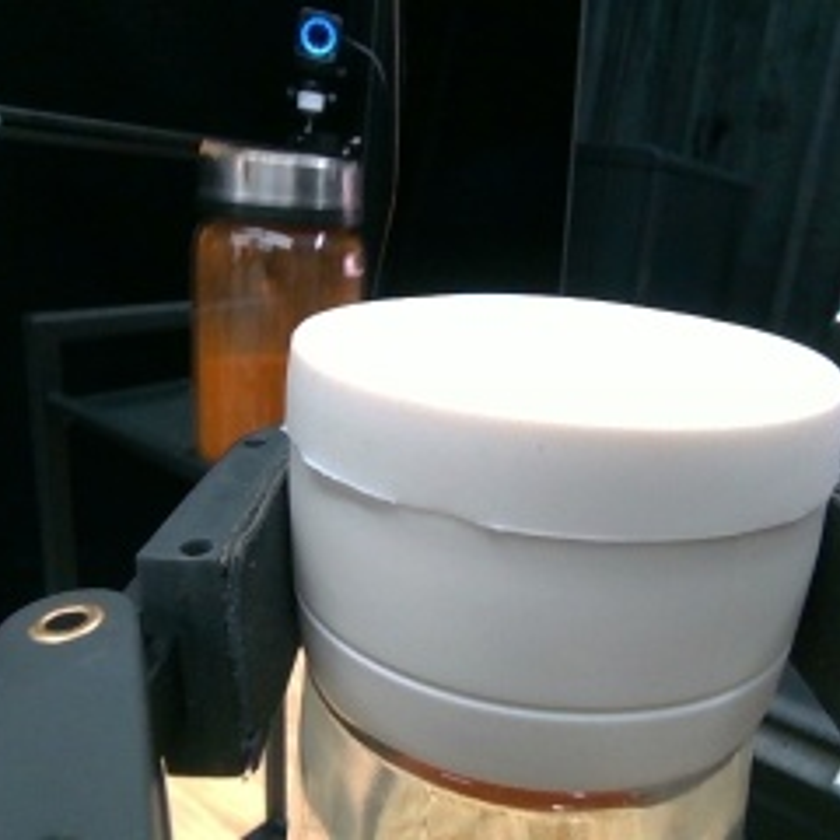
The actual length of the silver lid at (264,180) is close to five centimetres.
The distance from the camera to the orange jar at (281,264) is twenty-four centimetres.
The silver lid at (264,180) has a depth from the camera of twenty-three centimetres.
